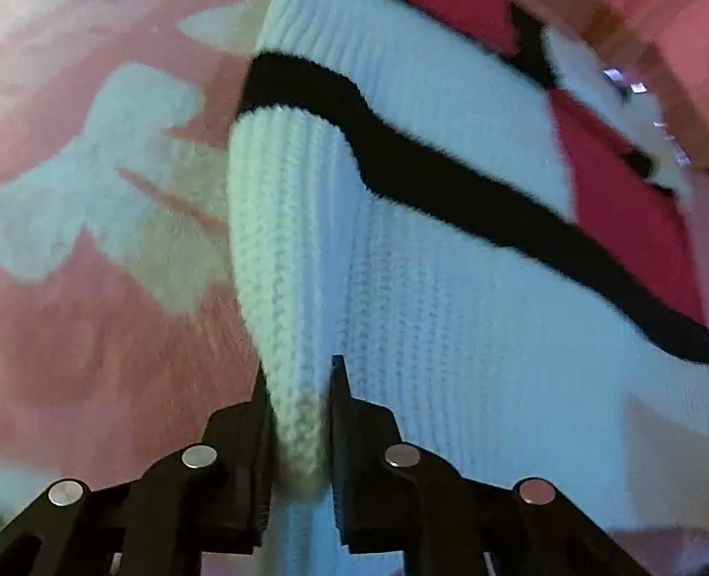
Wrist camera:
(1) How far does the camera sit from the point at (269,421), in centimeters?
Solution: The range from the camera to the point at (269,421) is 9.5 cm.
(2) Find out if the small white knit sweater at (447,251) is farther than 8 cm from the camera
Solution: yes
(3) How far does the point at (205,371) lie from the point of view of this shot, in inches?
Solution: From the lens, the point at (205,371) is about 5.2 in away.
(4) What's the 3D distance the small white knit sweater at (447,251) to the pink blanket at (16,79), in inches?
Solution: Between the small white knit sweater at (447,251) and the pink blanket at (16,79), the distance is 7.8 in.
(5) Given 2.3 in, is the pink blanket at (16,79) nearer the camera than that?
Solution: no
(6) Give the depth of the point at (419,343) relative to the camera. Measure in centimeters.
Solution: The point at (419,343) sits 15.8 cm from the camera.
